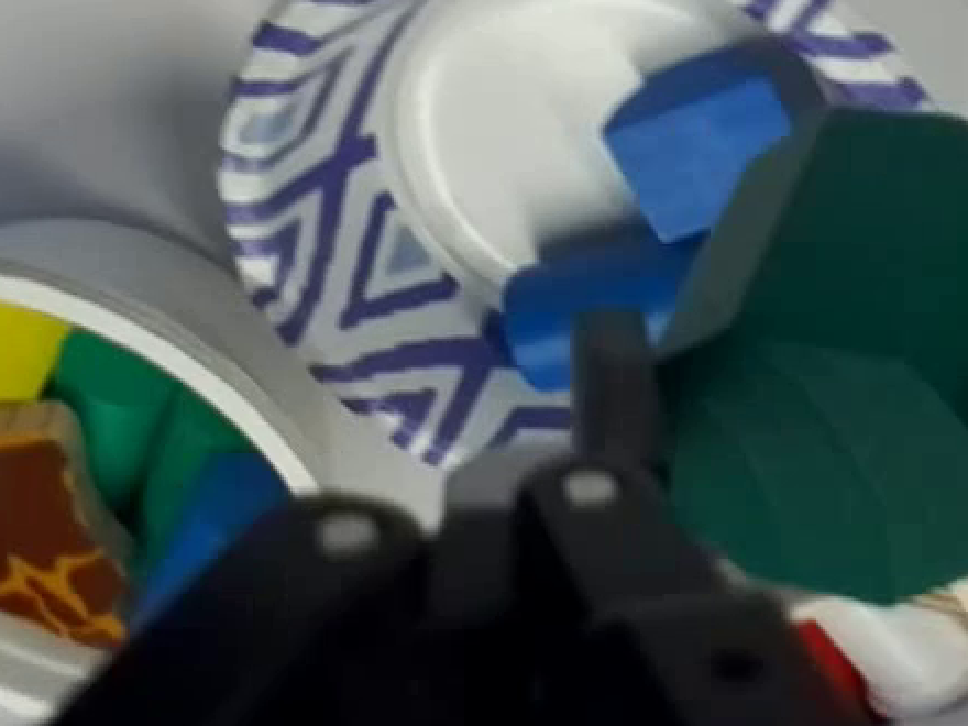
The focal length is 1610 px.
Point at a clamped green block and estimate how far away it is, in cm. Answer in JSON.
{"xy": [852, 342], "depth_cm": 15.5}
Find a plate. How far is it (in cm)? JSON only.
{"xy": [471, 29], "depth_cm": 34.1}
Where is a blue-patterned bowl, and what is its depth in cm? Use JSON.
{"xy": [383, 320], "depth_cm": 36.9}
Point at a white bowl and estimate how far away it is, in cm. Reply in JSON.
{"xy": [89, 271], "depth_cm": 35.7}
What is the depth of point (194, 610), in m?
0.109
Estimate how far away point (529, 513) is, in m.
0.123
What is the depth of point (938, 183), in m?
0.175
